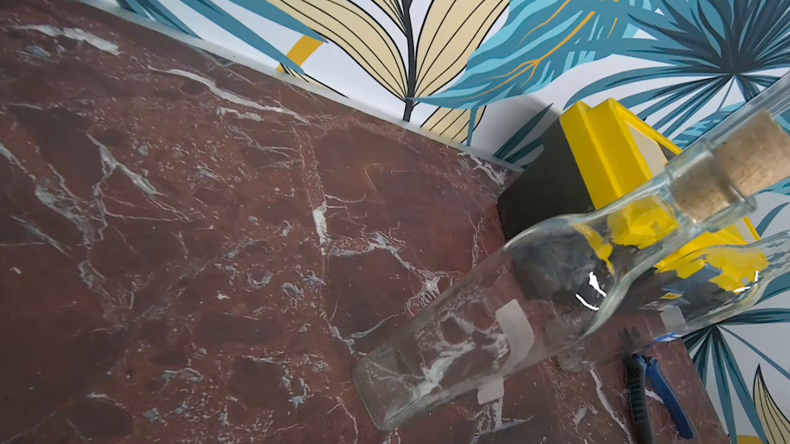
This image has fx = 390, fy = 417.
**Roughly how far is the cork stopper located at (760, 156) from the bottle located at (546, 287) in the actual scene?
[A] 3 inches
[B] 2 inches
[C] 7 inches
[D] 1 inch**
A

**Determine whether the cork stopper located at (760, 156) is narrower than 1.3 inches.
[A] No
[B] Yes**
B

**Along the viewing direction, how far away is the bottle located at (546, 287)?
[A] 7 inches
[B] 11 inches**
A

